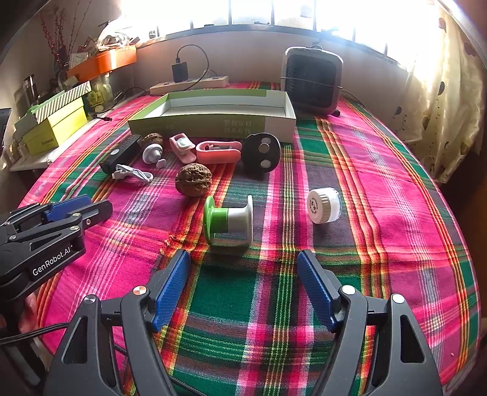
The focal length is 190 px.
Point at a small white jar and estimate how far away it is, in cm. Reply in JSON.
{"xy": [323, 206], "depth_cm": 12.6}
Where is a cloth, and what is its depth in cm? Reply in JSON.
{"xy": [170, 241], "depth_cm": 13.3}
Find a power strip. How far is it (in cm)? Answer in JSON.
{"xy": [189, 84], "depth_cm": 46.5}
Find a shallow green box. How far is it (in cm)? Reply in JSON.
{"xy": [213, 125], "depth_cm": 22.2}
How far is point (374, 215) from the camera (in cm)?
14.6
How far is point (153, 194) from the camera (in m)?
0.168
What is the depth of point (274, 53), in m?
0.458
